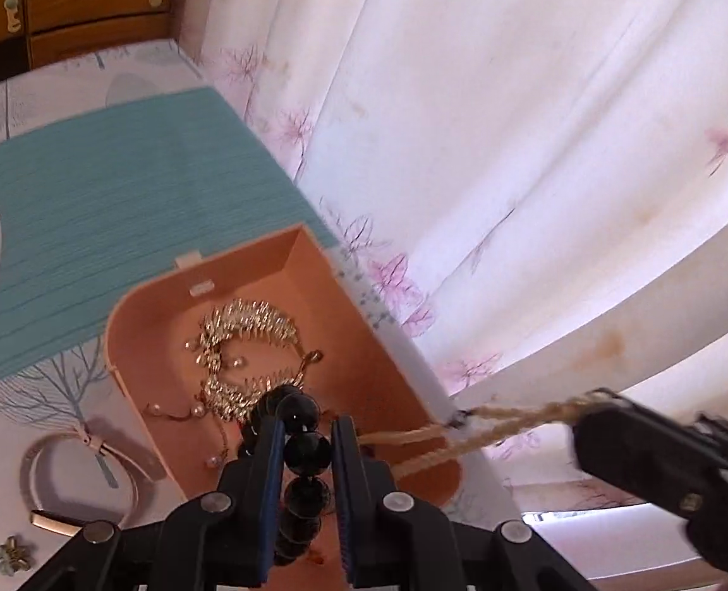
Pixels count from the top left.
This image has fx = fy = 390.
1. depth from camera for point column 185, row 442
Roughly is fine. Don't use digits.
Eighteen centimetres
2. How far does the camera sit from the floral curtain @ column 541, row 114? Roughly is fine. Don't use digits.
Twenty-seven centimetres
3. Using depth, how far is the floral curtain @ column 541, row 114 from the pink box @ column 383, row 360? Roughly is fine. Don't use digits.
Twenty-four centimetres
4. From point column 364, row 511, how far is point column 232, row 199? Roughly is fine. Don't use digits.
Twenty-six centimetres
